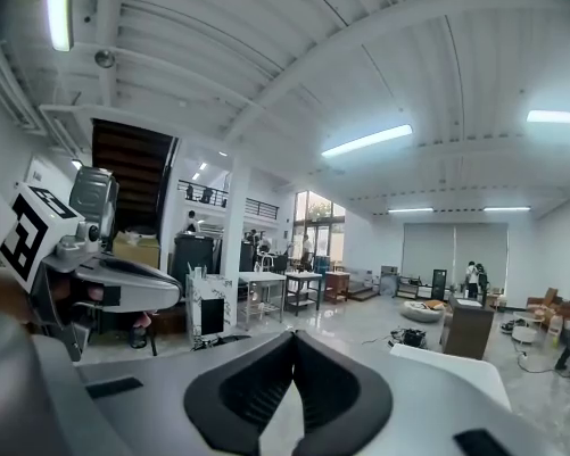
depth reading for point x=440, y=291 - 3.61m
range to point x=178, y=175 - 2.25m
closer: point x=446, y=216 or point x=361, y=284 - point x=446, y=216
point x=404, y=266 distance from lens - 4.78m
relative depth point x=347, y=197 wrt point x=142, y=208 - 1.59m
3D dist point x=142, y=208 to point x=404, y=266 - 7.30m
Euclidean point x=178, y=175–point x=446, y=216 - 6.61m
